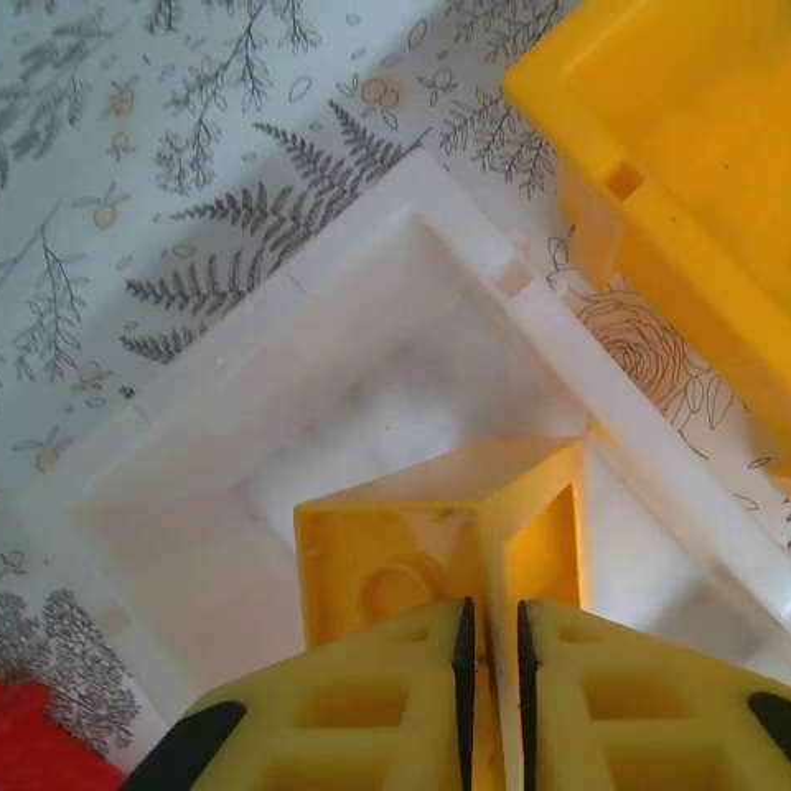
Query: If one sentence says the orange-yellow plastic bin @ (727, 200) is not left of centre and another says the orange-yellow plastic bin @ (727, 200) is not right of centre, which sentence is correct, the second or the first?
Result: the first
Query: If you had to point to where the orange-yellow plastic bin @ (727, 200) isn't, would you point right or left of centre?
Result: left
